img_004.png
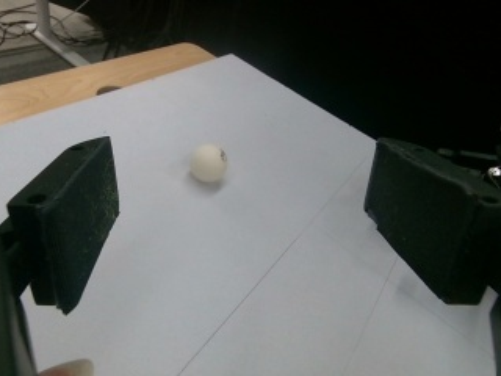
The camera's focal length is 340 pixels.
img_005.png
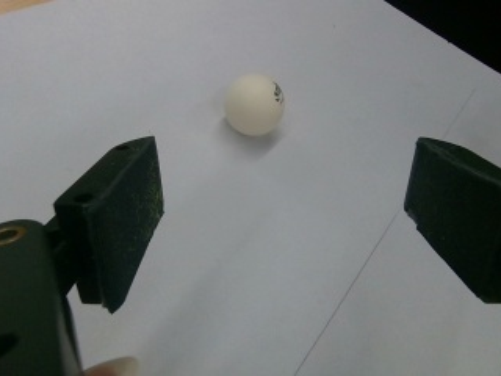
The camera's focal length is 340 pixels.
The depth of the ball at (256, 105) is 21 cm.
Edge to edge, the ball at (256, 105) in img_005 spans 4 cm.
